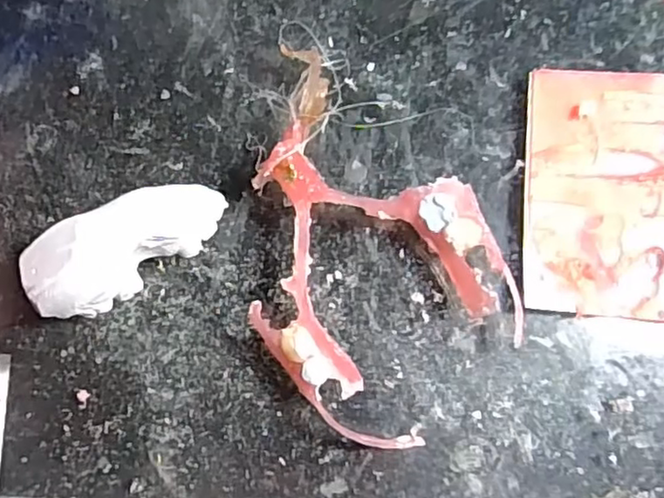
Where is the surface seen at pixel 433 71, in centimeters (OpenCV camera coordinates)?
(3.2, -5.8, 20.9)

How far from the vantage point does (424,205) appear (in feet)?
0.619

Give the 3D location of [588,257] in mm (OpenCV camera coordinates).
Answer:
(77, 3, 200)

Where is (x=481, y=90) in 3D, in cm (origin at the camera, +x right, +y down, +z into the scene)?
(4.7, -5.1, 20.9)

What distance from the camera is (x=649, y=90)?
0.205 meters

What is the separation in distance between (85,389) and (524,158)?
15.6cm

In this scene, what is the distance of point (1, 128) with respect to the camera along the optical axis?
206 mm

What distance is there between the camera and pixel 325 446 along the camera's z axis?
193 mm

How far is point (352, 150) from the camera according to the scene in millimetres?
208

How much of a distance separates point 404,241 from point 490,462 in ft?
0.234

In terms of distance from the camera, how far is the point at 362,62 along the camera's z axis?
0.209m

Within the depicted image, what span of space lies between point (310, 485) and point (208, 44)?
146 mm

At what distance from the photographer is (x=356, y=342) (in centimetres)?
20.1

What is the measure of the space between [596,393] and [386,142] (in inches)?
3.90

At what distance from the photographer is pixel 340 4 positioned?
0.696 ft

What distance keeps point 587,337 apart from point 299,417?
0.090 m

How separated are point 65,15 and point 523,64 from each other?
154 millimetres

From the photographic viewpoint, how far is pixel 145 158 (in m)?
0.205
